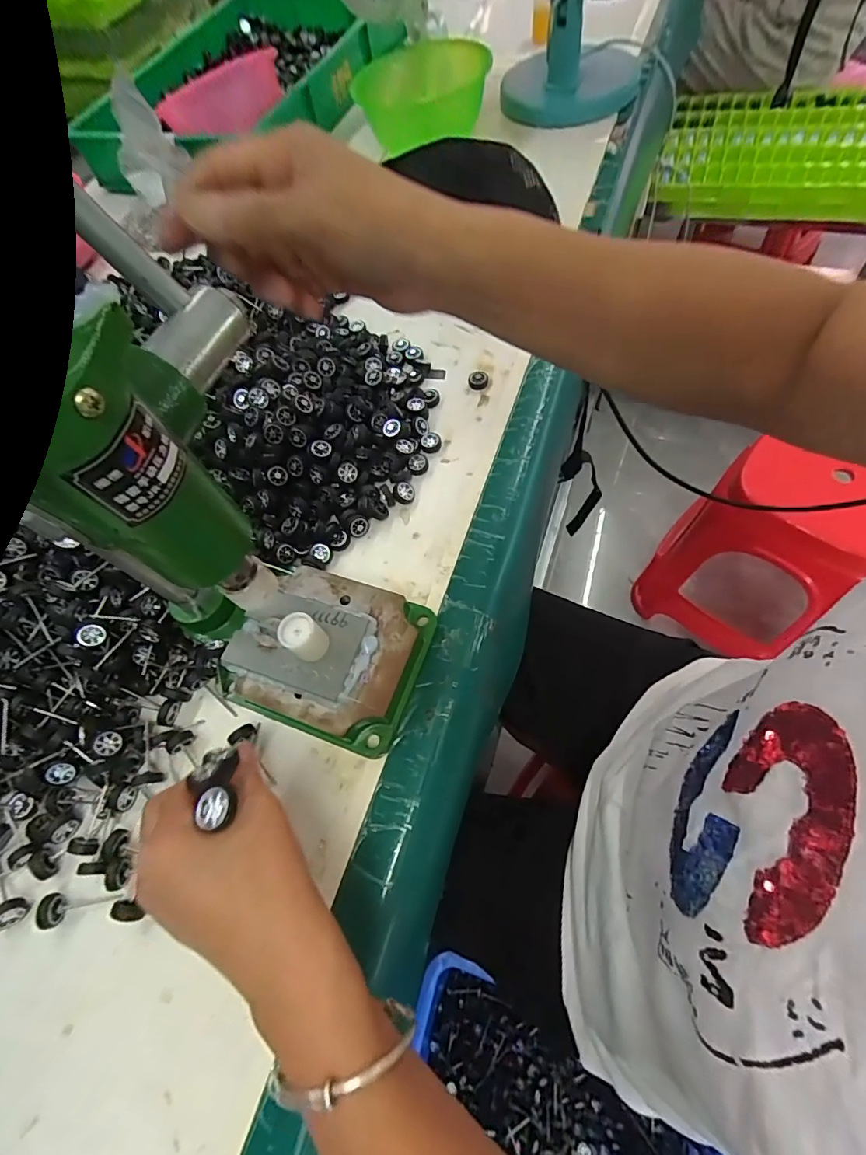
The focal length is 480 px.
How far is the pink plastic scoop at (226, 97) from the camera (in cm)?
70.1
